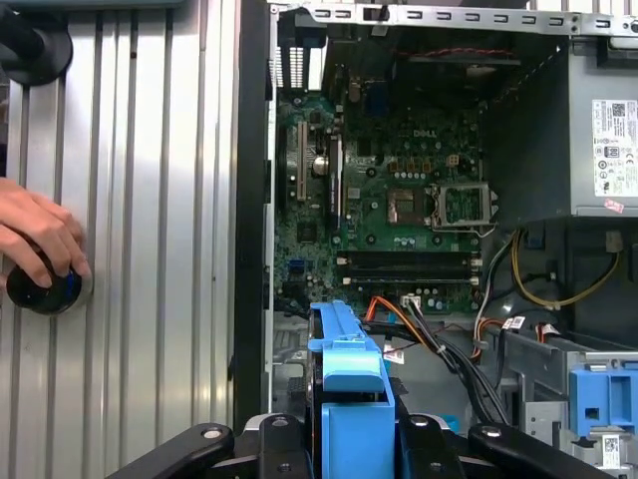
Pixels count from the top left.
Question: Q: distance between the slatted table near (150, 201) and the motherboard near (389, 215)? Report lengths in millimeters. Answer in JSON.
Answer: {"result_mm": 272}

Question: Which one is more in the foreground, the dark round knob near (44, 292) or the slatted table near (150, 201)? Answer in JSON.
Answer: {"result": "dark round knob"}

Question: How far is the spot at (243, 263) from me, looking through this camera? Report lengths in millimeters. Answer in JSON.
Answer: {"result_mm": 278}

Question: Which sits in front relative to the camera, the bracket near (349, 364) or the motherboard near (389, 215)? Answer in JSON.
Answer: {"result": "bracket"}

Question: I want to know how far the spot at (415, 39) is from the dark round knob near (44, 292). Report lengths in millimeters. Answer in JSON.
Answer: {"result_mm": 412}

